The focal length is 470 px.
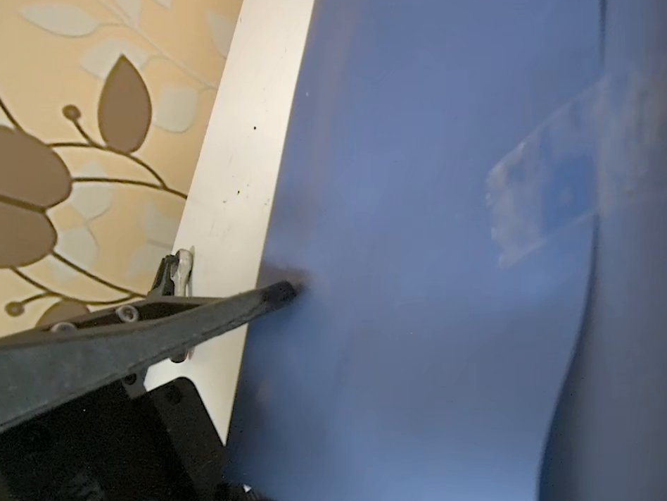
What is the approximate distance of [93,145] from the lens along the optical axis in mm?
700

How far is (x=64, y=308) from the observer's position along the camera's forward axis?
69.9 centimetres

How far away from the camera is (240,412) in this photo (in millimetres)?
155

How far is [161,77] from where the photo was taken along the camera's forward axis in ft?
2.389

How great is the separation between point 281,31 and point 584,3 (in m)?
0.477

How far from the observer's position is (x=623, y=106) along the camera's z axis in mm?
63

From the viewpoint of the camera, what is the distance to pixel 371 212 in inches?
4.50

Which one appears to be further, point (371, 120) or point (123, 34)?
point (123, 34)

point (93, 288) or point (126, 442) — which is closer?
point (126, 442)

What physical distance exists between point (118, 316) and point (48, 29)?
2.033ft

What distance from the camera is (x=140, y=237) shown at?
731 mm

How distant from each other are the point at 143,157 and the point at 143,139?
0.071 ft

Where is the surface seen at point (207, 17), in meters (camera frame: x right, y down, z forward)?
(-0.163, -0.296, 0.747)

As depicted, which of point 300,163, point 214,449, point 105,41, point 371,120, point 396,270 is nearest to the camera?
point 396,270

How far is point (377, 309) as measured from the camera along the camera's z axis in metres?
0.101

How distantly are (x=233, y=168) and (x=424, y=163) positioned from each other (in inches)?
17.33

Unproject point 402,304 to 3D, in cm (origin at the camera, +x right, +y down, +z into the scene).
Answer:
(1.4, 1.0, 9.4)

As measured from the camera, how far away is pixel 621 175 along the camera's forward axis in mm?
61

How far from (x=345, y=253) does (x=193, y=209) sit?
0.532 metres

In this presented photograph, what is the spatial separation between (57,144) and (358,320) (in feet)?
2.229

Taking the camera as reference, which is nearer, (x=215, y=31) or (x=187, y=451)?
(x=187, y=451)

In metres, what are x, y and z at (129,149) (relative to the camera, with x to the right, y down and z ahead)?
(-0.259, -0.120, 0.718)

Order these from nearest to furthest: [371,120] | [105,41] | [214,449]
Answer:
[371,120], [214,449], [105,41]
